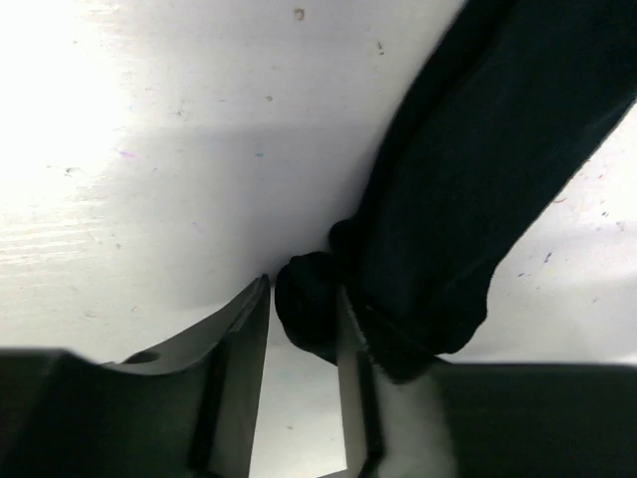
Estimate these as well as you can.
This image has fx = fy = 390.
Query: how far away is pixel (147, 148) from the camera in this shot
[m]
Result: 0.109
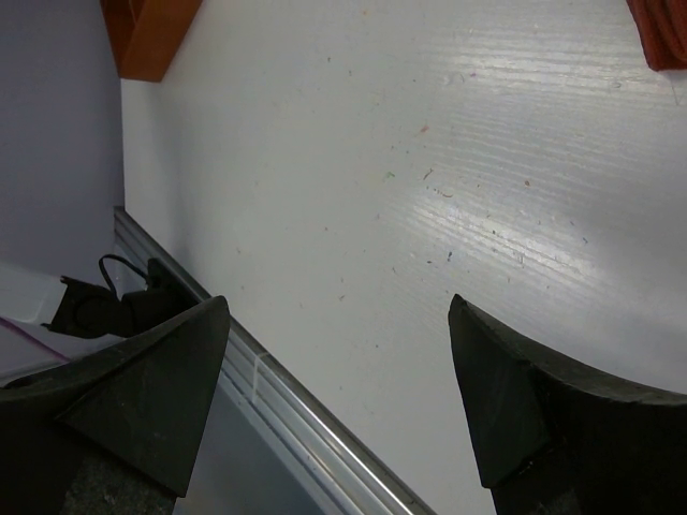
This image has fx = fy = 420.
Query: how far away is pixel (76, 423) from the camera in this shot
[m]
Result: 0.068
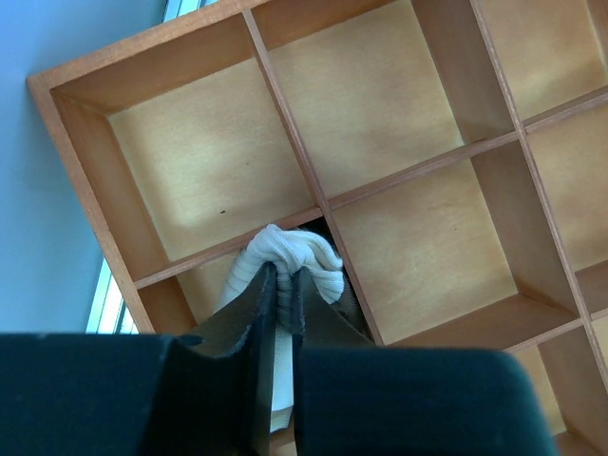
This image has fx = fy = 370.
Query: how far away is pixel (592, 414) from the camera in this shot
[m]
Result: 0.180
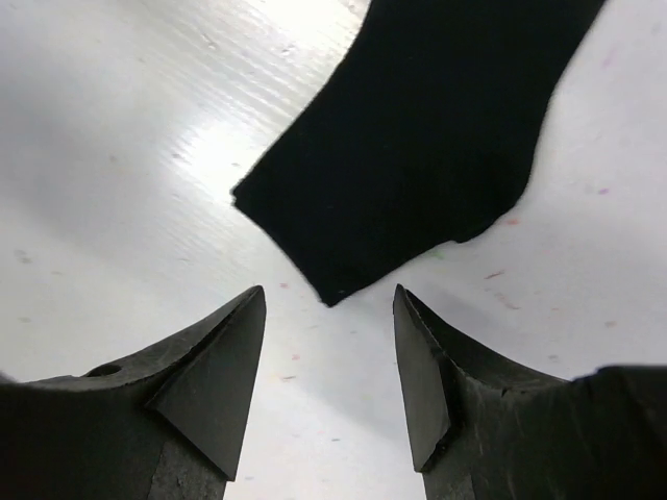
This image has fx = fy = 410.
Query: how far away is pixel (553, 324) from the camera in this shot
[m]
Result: 0.204
